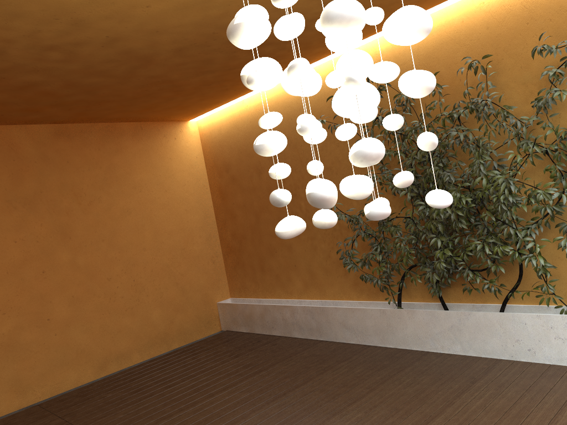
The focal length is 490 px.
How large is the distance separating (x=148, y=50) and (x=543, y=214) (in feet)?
10.6

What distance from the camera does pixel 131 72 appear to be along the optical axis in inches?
172

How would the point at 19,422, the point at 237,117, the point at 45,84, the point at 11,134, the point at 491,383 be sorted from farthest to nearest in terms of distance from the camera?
the point at 237,117 → the point at 11,134 → the point at 19,422 → the point at 45,84 → the point at 491,383

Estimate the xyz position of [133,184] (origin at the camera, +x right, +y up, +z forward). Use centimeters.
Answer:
(-192, 36, 628)

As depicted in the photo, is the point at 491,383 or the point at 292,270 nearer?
the point at 491,383

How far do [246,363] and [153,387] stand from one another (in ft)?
3.18

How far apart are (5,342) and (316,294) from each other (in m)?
3.39

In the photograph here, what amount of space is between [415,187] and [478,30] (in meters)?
1.38

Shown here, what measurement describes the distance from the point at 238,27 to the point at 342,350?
13.4ft

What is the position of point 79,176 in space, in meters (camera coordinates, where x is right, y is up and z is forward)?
(-2.42, 0.43, 5.82)

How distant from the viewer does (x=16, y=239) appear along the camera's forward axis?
5.28 meters

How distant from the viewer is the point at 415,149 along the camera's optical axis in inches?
167

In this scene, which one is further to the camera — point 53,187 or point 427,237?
point 53,187

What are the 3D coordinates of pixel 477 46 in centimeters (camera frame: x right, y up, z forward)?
(160, 137, 406)

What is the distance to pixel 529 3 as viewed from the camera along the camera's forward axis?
3734mm

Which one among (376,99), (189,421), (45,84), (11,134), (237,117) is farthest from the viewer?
(237,117)

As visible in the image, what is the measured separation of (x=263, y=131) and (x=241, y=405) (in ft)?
10.7

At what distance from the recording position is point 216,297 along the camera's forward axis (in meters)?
6.93

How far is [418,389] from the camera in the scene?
3.76 m

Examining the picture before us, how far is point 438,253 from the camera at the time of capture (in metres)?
3.99

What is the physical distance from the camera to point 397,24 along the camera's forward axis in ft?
5.00

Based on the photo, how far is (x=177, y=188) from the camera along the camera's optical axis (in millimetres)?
6705

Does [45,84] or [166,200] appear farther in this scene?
[166,200]
